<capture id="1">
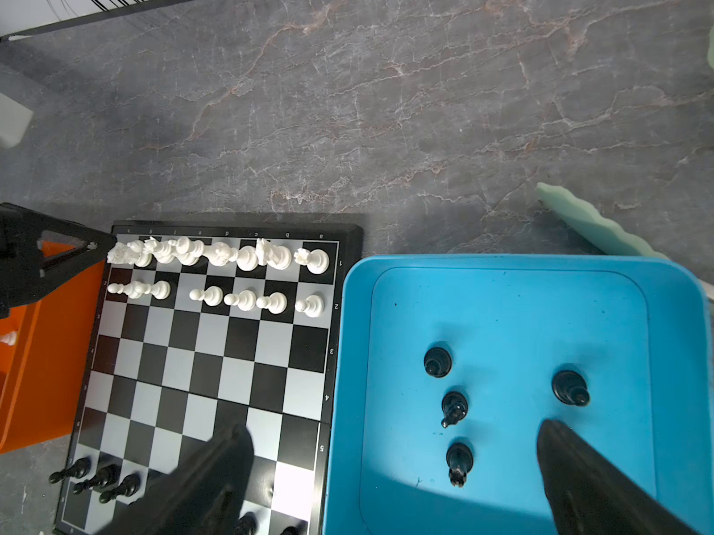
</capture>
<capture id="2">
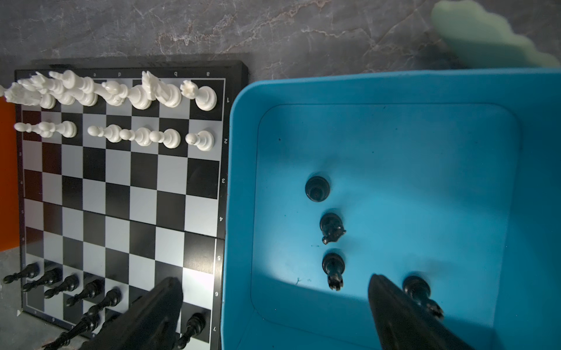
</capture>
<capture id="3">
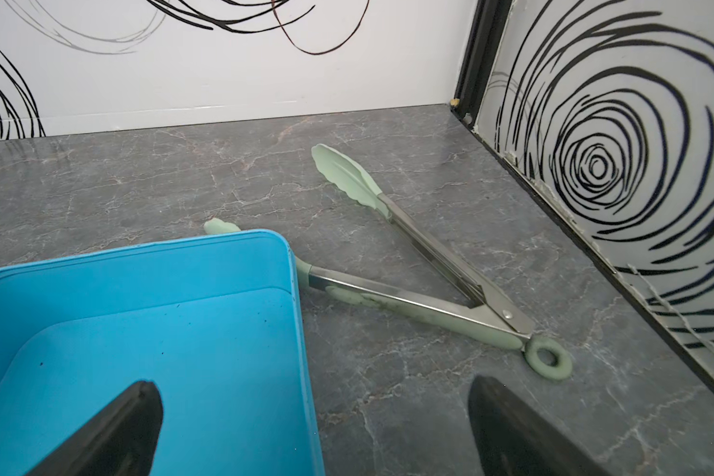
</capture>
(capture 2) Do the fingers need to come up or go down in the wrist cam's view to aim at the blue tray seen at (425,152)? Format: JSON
{"answer": "up"}

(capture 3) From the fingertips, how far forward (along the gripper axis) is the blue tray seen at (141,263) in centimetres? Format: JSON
{"answer_cm": 10.1}

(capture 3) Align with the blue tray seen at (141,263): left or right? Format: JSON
{"answer": "left"}

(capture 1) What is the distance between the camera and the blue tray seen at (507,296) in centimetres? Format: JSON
{"answer_cm": 20.9}

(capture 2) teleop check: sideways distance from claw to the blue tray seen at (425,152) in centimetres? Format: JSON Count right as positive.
{"right_cm": 11.1}

